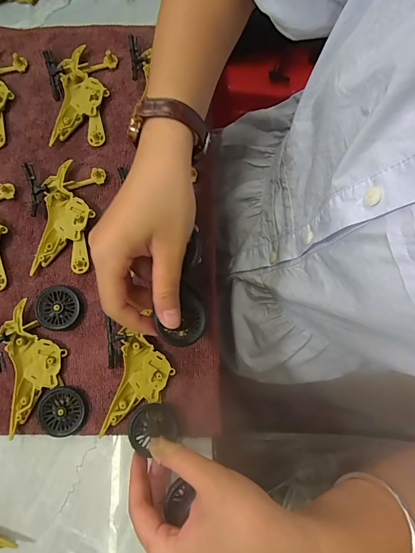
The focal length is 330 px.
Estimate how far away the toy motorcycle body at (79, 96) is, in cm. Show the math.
Edges: (107, 50), (96, 147)
True size ≈ 9.4 cm
Size in the image = √((107 - 96)² + (147 - 50)²) = 98 px
Depth = focal length · true size / size in the image = 330 · 9.4 / 98 = 31.7 cm
